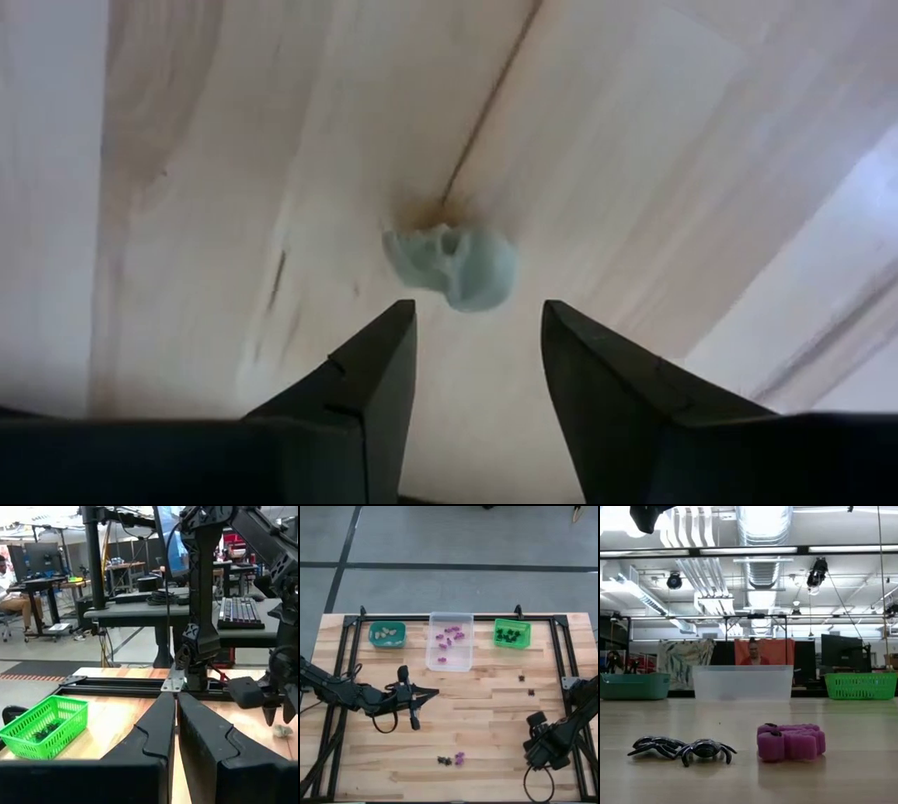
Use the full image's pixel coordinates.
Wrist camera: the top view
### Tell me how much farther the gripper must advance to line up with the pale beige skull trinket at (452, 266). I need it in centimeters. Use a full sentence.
Measured along the approach axis, the fingertips are short of the pale beige skull trinket at (452, 266) by 0.7 cm.

